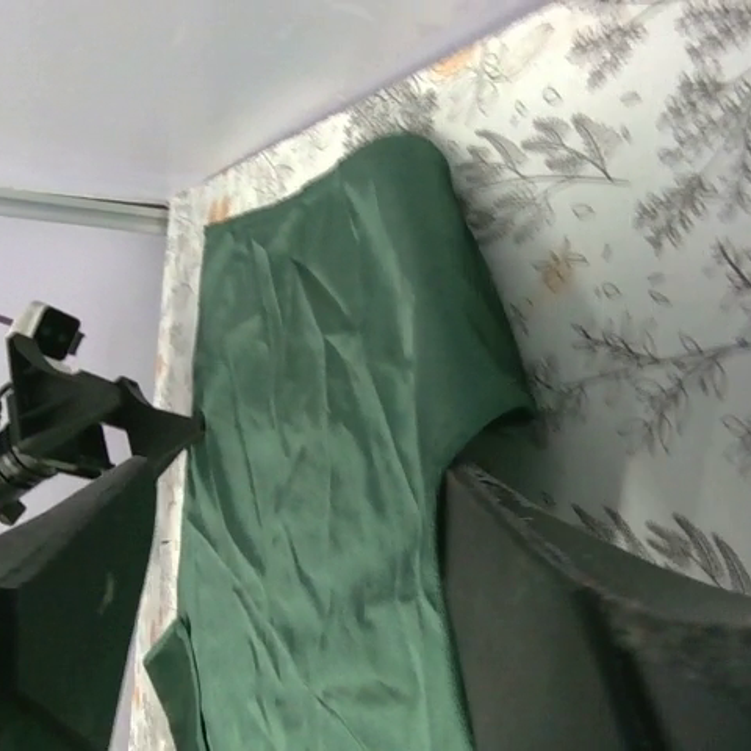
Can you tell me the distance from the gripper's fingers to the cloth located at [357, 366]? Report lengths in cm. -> 13.1 cm.
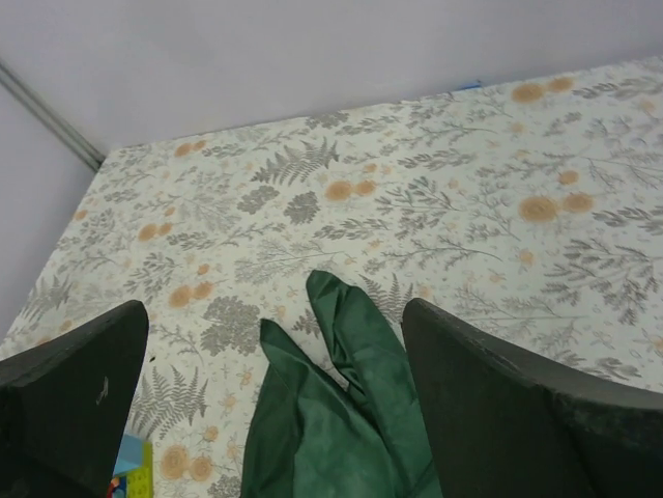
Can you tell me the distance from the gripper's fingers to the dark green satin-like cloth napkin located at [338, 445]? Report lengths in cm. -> 34.7 cm.
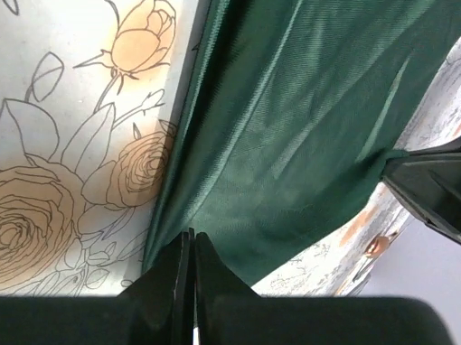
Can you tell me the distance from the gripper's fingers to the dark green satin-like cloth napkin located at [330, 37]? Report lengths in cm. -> 9.2 cm.
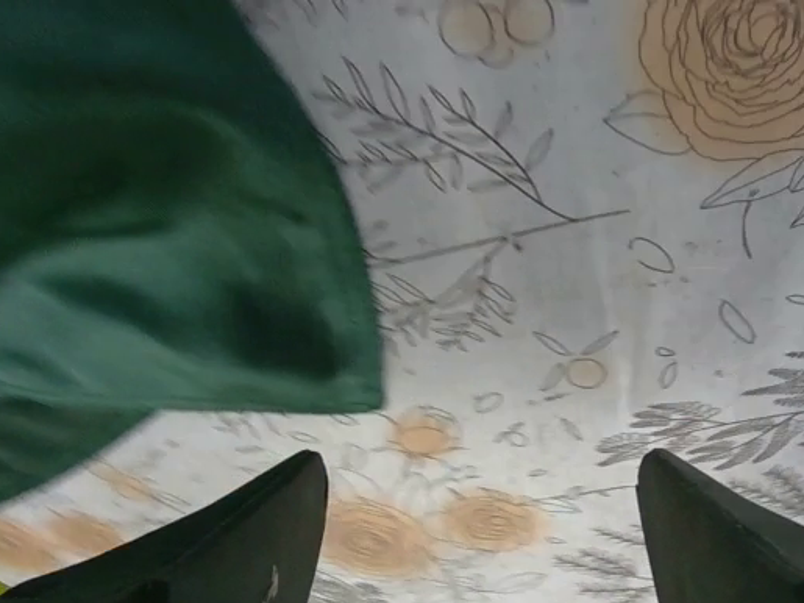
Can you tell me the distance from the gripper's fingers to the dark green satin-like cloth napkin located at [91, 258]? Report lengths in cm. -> 9.6 cm.
